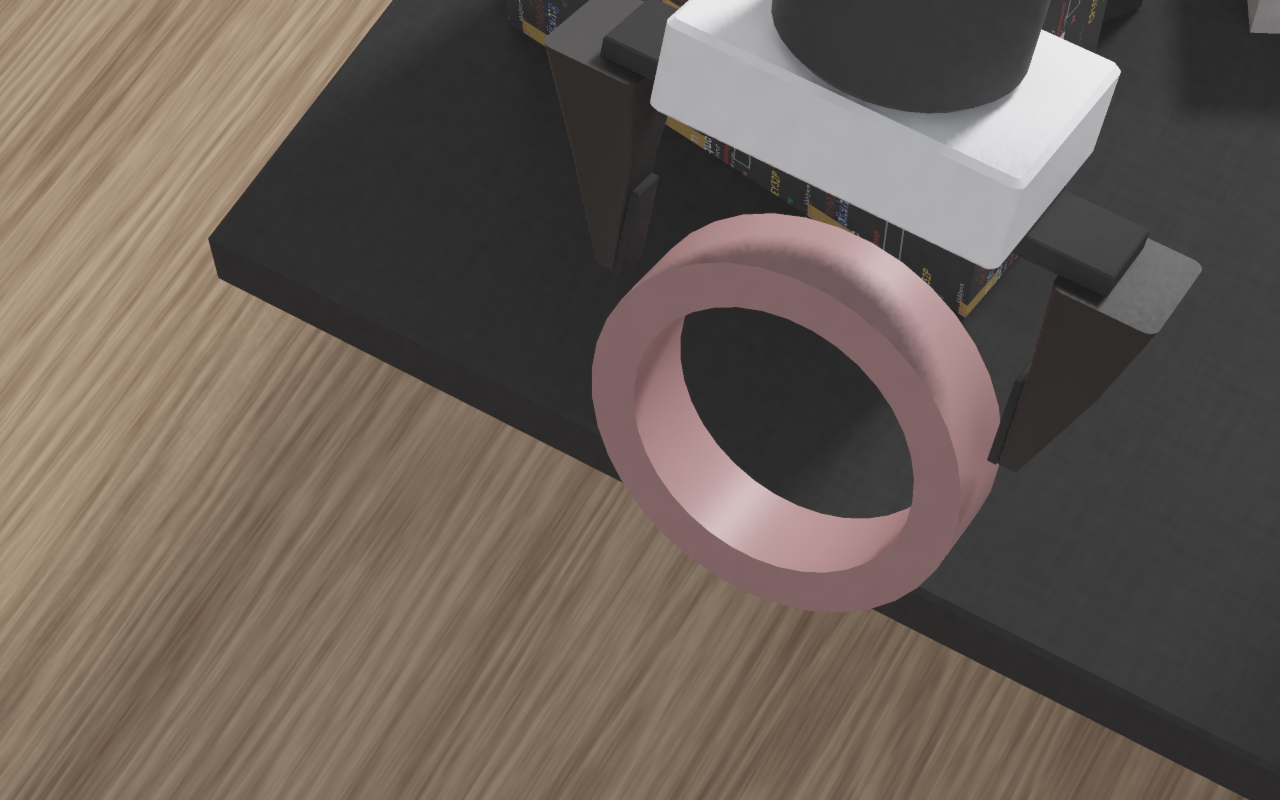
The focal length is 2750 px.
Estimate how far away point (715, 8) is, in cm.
59.6
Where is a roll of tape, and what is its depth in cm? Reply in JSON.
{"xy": [868, 329], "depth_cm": 63.1}
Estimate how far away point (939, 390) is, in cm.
63.4
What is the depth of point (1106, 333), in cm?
59.5
